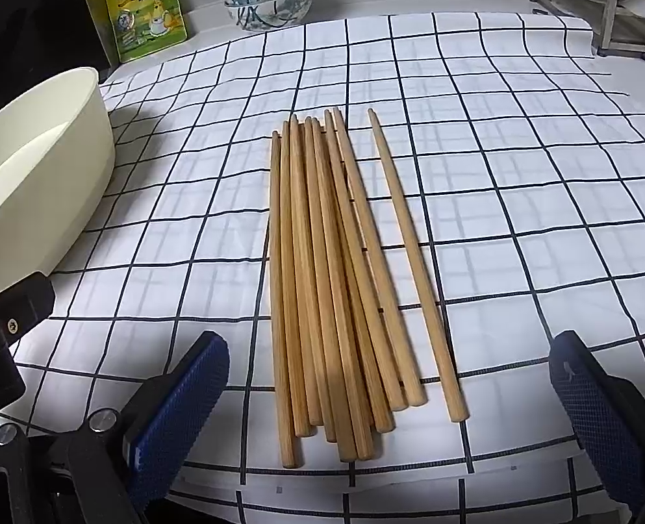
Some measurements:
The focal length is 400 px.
<question>Range to the point at x=78, y=308?</question>
<answer>22.9 centimeters</answer>
<question>In this image, which is closer: the checked cloth @ x=550, y=207 or the point at x=74, y=250?</question>
<answer>The checked cloth @ x=550, y=207</answer>
<question>How far is the point at x=554, y=490 to the checked cloth @ x=550, y=207?</question>
<answer>16.0 centimeters</answer>
<question>Depth estimate for the point at x=490, y=115, please.</question>
<answer>27.2 centimeters</answer>
<question>Determine the distance from the point at x=377, y=182 to the point at x=288, y=280.</question>
<answer>8.9 centimeters</answer>
<question>is the camera less than 73 centimeters away from the point at x=359, y=62
True or false?</question>
<answer>True</answer>
